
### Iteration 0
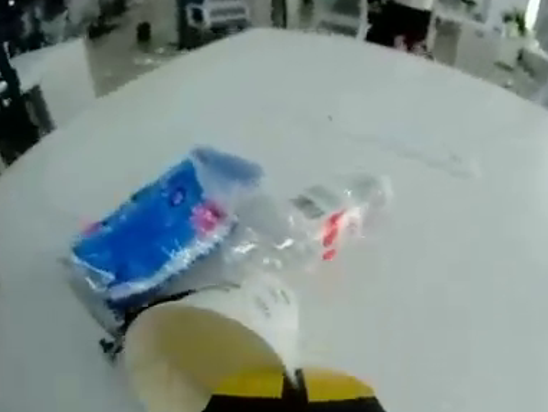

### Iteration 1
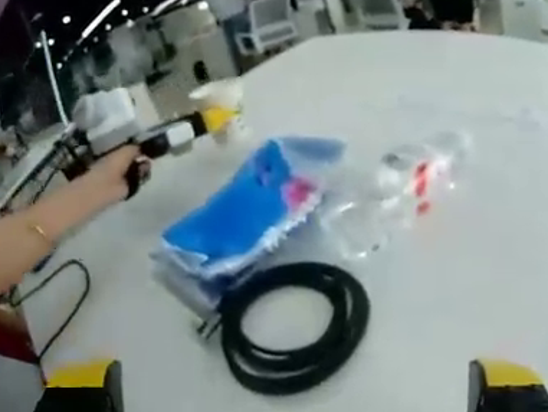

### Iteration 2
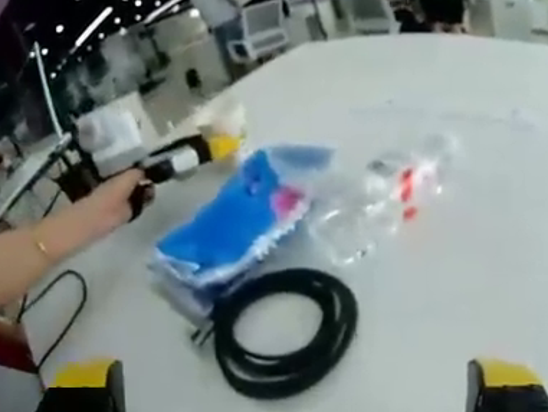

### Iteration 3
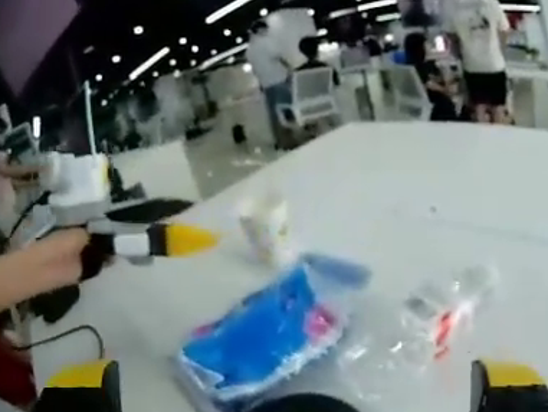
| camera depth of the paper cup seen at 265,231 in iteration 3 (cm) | 39.4 |
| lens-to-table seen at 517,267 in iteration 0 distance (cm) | 25.1 |
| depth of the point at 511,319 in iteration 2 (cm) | 15.1 |
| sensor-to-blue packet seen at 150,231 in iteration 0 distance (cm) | 24.9 |
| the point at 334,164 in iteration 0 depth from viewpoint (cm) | 37.1 |
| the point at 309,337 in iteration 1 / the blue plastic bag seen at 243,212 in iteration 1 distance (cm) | 12.3 |
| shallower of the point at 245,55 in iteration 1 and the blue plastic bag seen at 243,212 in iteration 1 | blue plastic bag seen at 243,212 in iteration 1 |
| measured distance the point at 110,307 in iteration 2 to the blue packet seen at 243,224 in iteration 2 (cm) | 19.2 |
